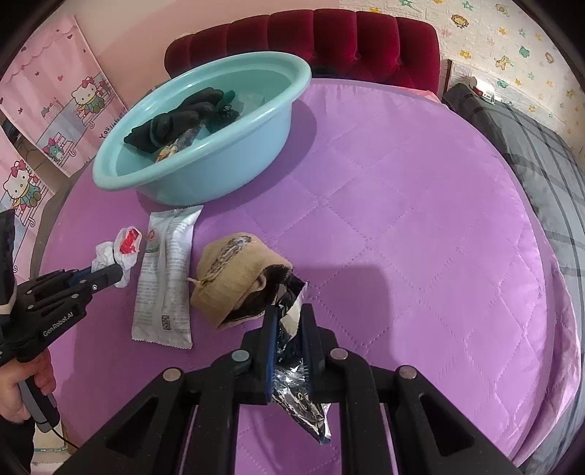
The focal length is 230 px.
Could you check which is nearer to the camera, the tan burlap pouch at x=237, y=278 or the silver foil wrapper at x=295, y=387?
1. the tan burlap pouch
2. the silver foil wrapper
2
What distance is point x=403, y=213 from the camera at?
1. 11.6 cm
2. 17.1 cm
2
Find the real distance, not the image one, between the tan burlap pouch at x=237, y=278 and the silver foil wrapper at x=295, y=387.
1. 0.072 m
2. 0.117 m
1
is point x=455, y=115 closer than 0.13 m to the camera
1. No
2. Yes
1
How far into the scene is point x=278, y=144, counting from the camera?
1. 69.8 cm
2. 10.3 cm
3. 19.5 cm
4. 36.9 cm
3
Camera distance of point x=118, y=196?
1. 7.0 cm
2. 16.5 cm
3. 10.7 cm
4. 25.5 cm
4
